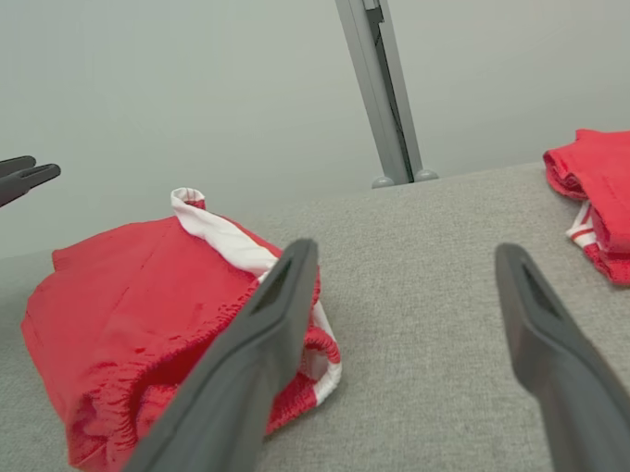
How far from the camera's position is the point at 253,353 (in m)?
0.080

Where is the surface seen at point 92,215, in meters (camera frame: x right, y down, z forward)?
(-0.398, -0.039, 0.919)

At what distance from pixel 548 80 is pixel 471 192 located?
1.099ft

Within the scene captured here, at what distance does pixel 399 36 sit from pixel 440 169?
0.671ft

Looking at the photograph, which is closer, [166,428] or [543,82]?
[166,428]

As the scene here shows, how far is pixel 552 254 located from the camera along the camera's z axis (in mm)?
248

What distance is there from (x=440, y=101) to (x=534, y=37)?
0.150 meters

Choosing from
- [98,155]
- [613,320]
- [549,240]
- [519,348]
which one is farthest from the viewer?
[98,155]

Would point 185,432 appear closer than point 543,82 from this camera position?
Yes

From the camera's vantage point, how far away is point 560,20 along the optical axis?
1.719 feet

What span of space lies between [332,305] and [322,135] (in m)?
0.471

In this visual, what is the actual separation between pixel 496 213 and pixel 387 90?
398 millimetres

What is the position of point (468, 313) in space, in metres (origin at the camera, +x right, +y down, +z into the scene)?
(0.081, 0.041, 0.231)

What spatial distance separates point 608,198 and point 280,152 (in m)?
0.567

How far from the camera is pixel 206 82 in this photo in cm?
70.8

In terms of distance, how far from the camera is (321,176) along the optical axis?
0.744 metres

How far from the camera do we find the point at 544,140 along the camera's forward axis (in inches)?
24.17

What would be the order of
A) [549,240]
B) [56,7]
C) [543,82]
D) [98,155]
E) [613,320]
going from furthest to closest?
[98,155]
[56,7]
[543,82]
[549,240]
[613,320]

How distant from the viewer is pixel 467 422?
0.182 metres

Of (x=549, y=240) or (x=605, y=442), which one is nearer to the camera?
(x=605, y=442)

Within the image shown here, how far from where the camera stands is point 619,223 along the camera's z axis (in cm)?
20.8

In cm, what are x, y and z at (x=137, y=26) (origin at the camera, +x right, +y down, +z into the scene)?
(-24.4, -29.5, 68.7)

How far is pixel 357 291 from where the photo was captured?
27.8 centimetres
